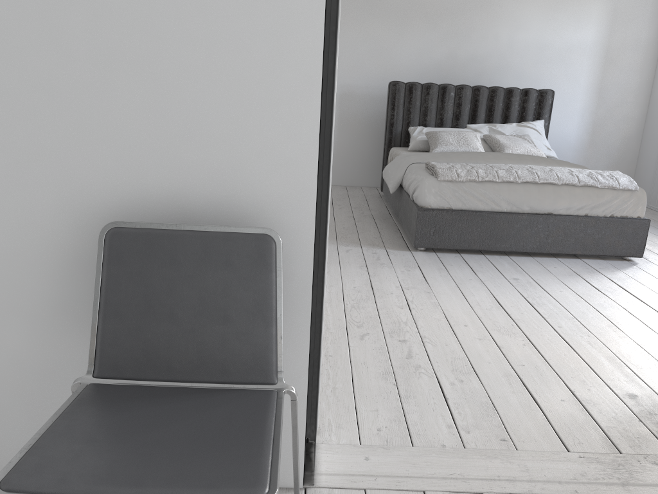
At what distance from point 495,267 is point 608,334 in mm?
1054

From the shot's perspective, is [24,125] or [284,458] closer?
[24,125]

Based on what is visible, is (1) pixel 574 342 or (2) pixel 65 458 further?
(1) pixel 574 342

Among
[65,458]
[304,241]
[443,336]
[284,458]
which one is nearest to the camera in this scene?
[65,458]

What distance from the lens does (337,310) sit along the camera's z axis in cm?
293

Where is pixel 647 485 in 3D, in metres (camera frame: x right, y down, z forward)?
(0.97, 0.73, 1.73)

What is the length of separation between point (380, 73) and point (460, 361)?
435 cm

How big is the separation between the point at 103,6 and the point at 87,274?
64 centimetres

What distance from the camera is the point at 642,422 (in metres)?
2.07

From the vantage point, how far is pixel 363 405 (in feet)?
6.83

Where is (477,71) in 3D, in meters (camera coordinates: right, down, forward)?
(1.60, -1.87, 6.13)

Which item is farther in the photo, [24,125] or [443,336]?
[443,336]

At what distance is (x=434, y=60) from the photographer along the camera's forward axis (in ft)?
20.0

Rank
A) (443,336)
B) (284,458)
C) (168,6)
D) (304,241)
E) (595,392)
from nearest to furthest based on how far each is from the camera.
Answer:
(168,6), (304,241), (284,458), (595,392), (443,336)

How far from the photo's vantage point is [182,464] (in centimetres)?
102

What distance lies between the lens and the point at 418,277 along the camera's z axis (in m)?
3.50

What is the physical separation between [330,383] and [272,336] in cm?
97

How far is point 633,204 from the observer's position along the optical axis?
156 inches

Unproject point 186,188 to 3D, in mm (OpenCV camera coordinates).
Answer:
(-351, -138, 1399)

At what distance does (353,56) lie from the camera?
607cm

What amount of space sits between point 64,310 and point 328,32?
1.01 metres

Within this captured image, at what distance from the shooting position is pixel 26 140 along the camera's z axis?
136cm

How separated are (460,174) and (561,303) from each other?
3.79 ft
